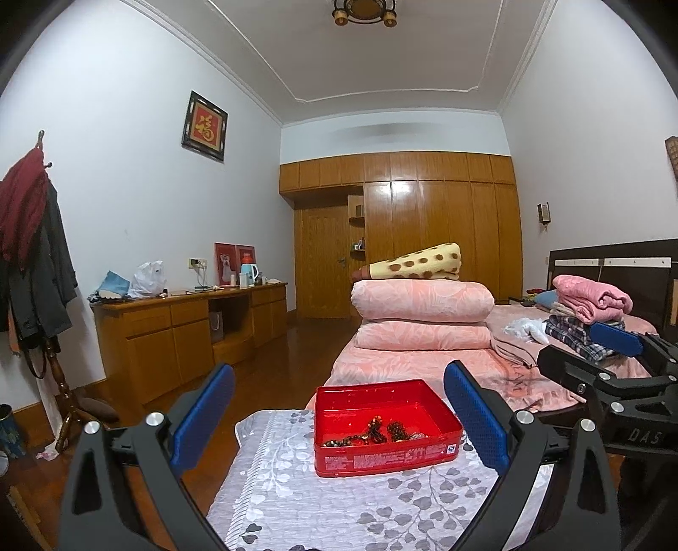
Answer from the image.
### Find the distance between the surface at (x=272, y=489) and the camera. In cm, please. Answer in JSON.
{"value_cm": 29.8}

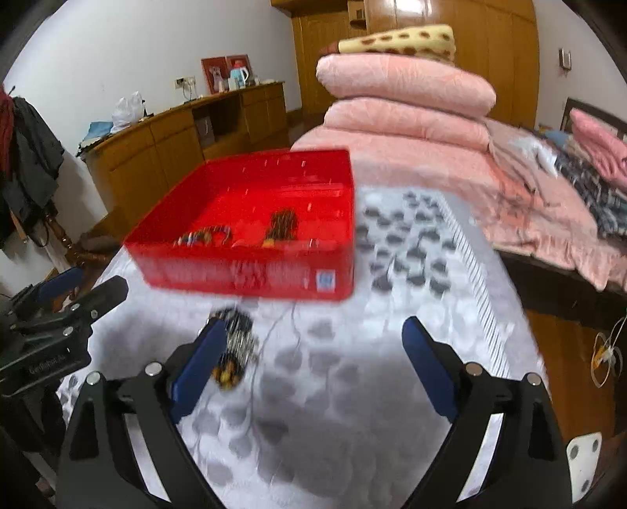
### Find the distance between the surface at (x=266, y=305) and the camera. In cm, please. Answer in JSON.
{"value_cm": 21.9}

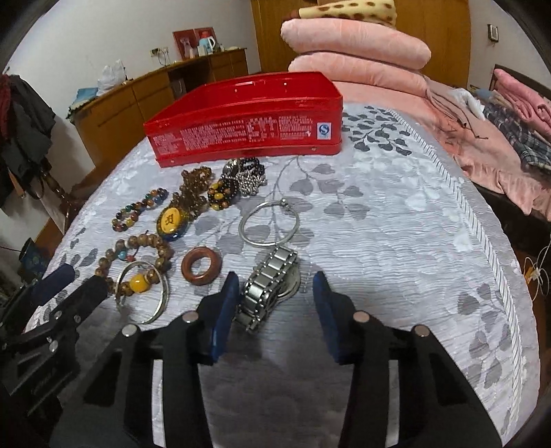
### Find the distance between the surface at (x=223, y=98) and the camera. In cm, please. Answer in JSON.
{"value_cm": 37.4}

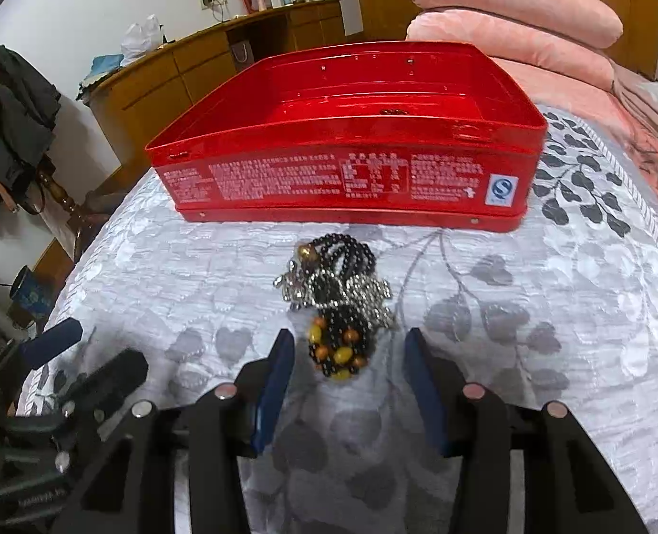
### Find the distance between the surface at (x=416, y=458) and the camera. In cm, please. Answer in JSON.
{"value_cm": 9.1}

